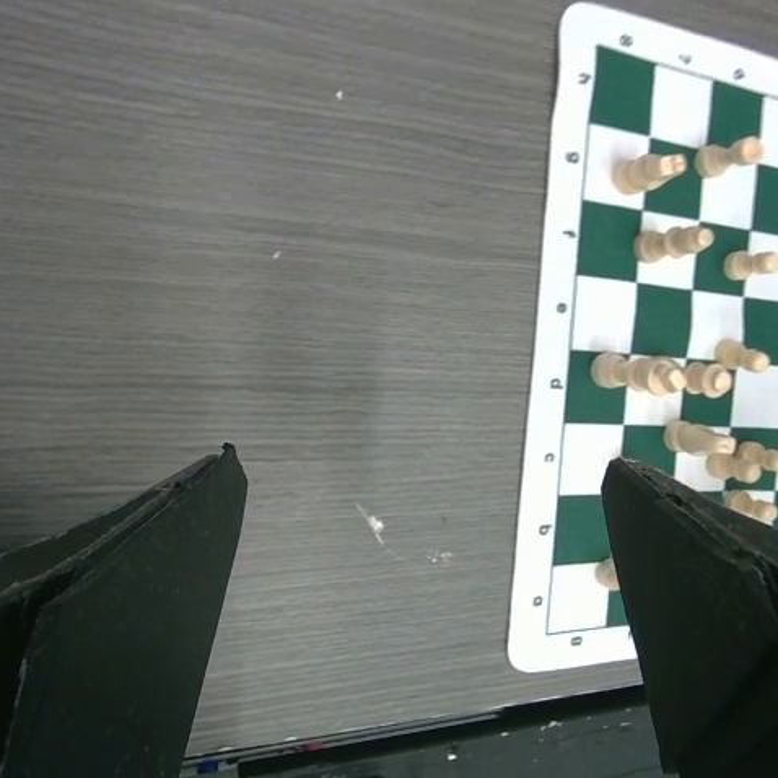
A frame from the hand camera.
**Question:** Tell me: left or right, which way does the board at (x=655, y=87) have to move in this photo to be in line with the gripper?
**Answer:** left

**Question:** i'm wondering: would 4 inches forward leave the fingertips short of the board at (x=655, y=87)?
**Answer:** yep

